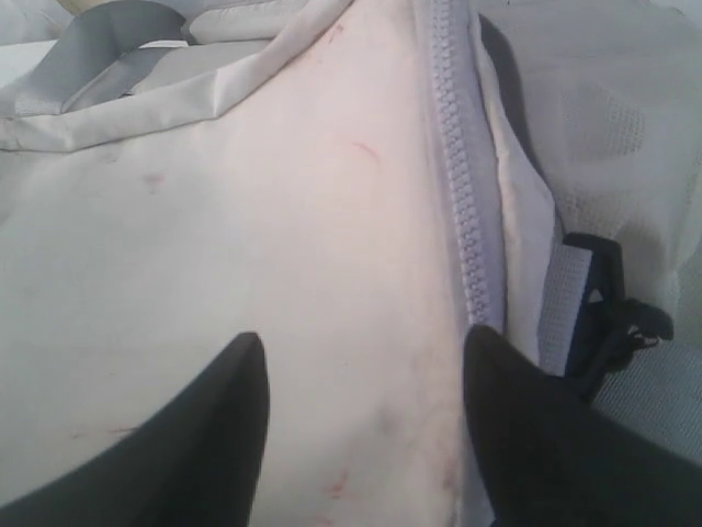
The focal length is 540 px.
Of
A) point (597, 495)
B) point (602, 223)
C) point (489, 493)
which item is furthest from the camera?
point (602, 223)

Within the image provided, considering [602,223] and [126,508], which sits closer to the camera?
[126,508]

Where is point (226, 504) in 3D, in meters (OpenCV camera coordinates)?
(-0.020, 0.044, 0.090)

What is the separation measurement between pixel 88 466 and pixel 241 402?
31mm

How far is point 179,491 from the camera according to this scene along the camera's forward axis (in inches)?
2.70

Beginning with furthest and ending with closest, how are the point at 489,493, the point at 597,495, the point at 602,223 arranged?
1. the point at 602,223
2. the point at 489,493
3. the point at 597,495

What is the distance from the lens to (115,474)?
0.069m

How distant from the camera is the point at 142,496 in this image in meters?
0.063

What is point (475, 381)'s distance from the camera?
0.108 m

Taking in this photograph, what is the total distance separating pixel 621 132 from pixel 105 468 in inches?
9.53

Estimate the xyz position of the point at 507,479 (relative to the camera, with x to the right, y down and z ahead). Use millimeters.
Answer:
(27, 41, 92)

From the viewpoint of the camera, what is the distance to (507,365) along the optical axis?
0.096m

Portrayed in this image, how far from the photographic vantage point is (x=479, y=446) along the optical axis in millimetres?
108

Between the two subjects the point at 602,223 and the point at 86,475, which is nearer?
the point at 86,475

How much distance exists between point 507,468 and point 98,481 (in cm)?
6.3

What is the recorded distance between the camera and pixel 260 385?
0.373 feet

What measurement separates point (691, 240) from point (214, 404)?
242mm

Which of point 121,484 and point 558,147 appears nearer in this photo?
point 121,484

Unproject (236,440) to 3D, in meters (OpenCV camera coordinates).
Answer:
(-0.020, 0.036, 0.096)

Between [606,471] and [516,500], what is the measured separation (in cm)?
2.7

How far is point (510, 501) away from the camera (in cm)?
9.1

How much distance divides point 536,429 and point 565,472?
0.011 meters

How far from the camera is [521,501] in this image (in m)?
0.085
